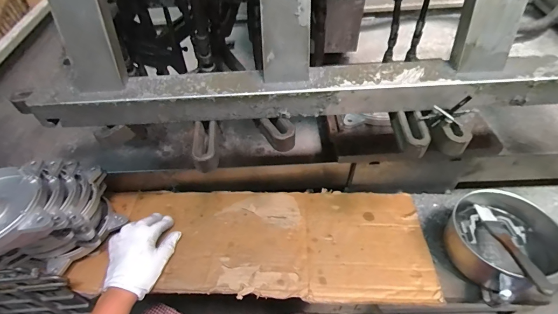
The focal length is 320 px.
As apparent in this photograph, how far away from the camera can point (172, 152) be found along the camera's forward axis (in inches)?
24.70

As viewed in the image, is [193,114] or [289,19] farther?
[193,114]

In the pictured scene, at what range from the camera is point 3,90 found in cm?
57.5

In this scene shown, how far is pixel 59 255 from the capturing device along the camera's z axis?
1.561 feet

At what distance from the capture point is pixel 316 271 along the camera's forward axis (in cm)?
50.2

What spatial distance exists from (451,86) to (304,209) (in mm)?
314

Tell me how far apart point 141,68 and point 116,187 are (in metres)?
0.284

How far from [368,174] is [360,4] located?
19.21 inches

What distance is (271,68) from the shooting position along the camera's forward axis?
391mm

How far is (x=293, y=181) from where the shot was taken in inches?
26.35

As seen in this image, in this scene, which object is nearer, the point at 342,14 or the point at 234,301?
the point at 342,14

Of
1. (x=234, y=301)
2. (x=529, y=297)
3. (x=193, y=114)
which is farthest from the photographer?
(x=234, y=301)

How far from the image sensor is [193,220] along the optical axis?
1.904 feet

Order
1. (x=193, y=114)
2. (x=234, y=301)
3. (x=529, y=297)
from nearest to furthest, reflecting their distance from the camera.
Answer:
(x=193, y=114)
(x=529, y=297)
(x=234, y=301)

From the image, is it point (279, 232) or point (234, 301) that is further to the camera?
point (234, 301)

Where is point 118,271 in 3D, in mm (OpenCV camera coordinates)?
(-249, 178, 468)

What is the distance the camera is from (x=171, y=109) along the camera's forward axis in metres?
0.388

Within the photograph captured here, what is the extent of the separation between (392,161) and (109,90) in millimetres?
467

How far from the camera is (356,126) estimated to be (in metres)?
0.577

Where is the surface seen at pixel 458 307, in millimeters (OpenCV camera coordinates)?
(649, 551, 1153)

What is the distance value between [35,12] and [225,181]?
0.521 meters

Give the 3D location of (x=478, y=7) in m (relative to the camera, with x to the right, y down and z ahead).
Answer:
(0.219, -0.164, 0.369)

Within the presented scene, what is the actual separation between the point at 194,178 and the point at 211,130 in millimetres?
252
